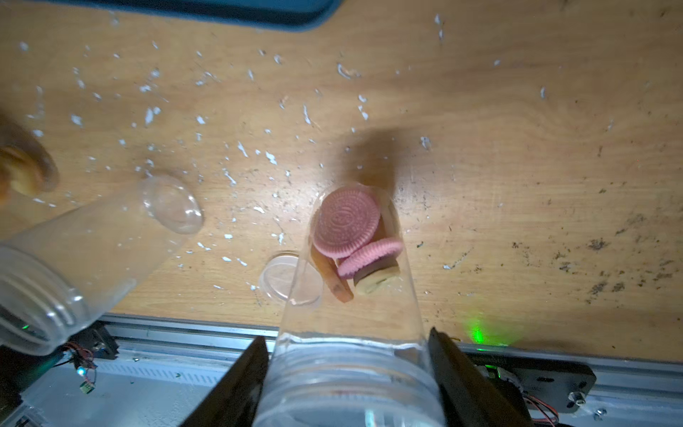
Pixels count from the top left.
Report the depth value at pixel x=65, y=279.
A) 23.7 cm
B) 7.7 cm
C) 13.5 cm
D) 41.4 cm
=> C
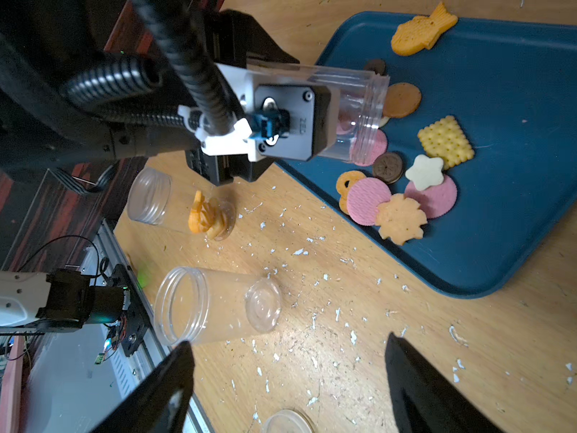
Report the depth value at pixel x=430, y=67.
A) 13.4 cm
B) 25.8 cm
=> B
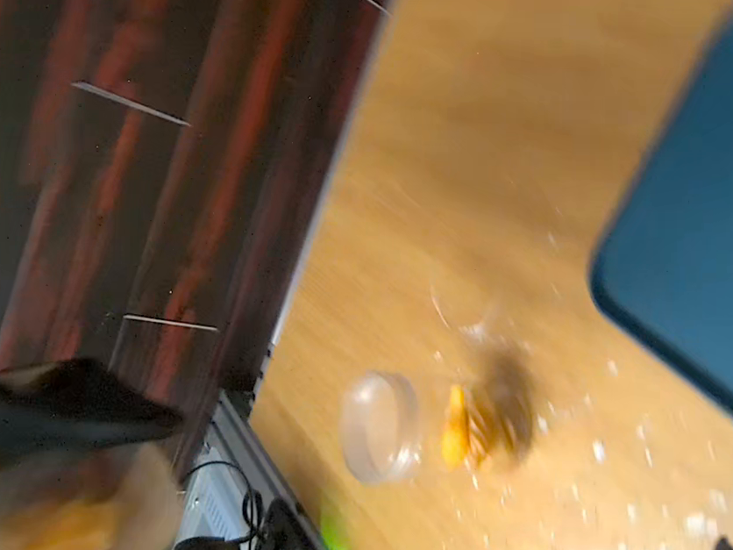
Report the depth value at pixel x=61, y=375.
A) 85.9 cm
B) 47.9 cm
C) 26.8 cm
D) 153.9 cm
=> C
